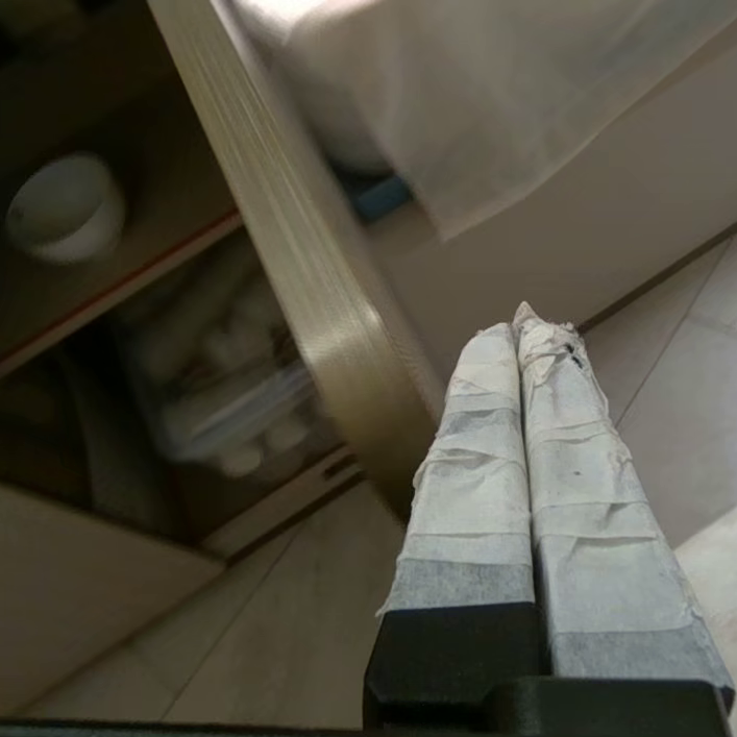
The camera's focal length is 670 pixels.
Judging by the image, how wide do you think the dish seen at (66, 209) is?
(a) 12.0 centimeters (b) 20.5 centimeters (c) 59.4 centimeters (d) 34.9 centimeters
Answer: a
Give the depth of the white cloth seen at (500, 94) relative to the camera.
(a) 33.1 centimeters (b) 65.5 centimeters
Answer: b
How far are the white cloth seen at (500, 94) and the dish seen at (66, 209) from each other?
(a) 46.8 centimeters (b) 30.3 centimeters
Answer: a
